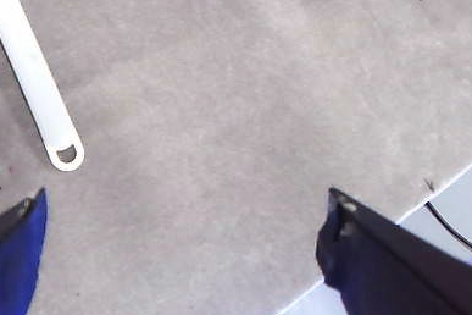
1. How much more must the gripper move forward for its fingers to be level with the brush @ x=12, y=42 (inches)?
7.9 inches more.
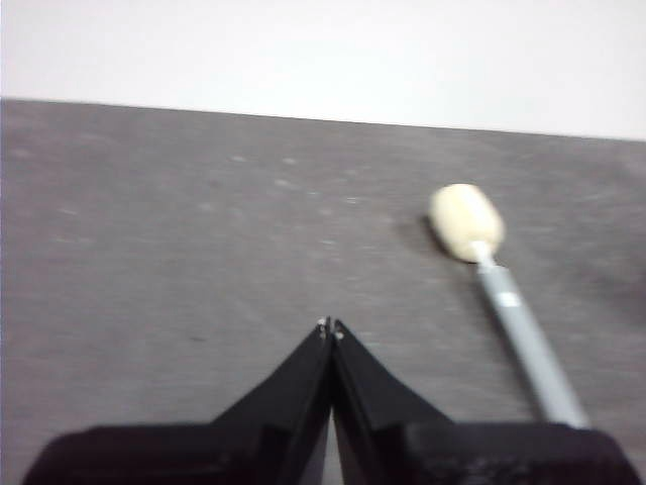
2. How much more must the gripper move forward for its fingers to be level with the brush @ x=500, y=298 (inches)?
8.2 inches more.
